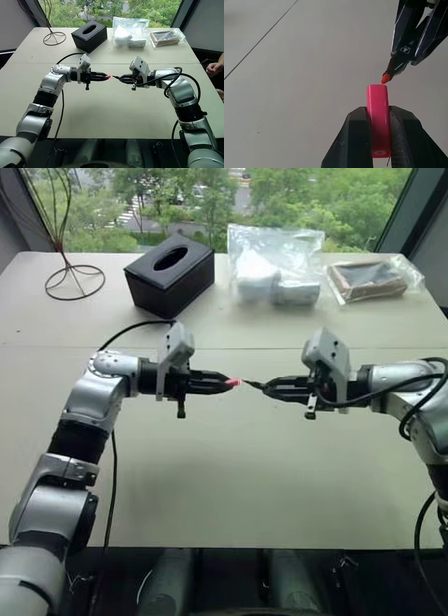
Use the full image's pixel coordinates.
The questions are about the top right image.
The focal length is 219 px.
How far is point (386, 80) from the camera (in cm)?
11.8
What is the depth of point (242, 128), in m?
0.194
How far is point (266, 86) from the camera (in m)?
0.231
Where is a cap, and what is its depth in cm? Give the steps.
Position in the image: (378, 108)
Opposite edges: (376, 84), (381, 157)
Apparent size = √((381 - 376)² + (157 - 84)²) = 73 px
True size ≈ 3.2 cm
Distance = focal length · true size / apparent size = 219 · 3.2 / 73 = 9.6 cm
